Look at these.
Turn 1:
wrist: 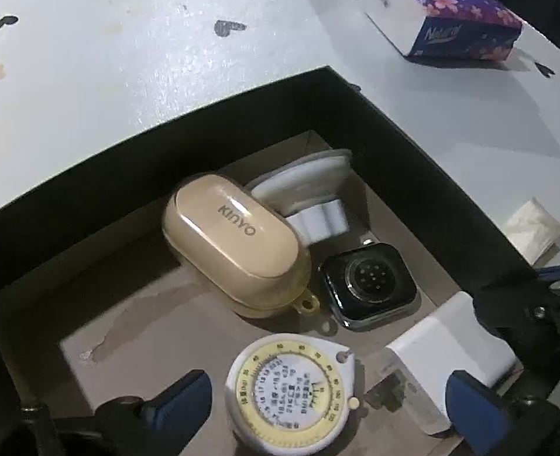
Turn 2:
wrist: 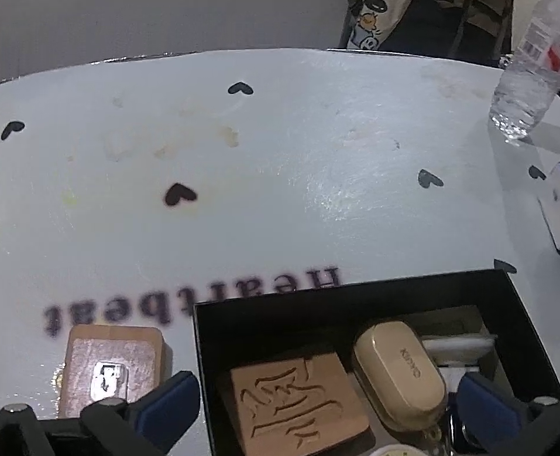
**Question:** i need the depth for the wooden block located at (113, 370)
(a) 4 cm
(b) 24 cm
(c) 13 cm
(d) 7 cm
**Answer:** b

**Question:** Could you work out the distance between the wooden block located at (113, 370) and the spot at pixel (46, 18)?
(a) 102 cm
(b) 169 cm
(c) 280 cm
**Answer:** a

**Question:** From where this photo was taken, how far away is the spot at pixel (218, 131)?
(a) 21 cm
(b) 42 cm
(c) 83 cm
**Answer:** b

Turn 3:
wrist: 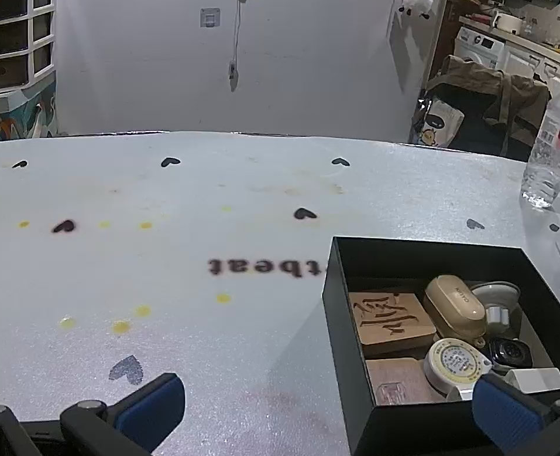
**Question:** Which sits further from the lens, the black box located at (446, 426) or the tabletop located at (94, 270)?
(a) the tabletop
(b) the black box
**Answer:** a

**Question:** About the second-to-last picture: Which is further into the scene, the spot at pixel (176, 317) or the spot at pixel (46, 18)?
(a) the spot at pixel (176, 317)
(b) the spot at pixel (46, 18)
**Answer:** b

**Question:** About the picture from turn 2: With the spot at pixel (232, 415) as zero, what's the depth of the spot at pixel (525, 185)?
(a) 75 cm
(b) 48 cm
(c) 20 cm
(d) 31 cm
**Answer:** c

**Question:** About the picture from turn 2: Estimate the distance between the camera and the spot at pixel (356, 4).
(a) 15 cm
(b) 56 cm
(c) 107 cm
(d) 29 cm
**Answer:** c

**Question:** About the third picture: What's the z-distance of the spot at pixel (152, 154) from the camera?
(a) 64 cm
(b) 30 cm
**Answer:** a

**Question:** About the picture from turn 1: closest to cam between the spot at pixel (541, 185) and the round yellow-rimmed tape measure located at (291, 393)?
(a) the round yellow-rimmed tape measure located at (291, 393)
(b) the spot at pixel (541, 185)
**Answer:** a

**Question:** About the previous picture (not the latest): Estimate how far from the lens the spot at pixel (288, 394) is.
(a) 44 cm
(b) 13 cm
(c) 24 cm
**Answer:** c

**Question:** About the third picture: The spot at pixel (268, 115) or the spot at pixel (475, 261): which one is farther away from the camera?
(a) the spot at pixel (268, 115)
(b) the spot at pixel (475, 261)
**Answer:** a

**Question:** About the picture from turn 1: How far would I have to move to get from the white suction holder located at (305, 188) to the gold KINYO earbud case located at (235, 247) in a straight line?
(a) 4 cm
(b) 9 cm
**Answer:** a

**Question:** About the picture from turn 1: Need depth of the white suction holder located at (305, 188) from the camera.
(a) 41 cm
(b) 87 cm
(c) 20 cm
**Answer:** c

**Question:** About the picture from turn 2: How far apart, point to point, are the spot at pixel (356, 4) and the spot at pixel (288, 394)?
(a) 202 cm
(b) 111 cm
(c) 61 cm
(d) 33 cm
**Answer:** b

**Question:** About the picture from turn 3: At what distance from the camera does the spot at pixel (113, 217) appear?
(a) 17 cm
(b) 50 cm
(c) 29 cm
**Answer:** b

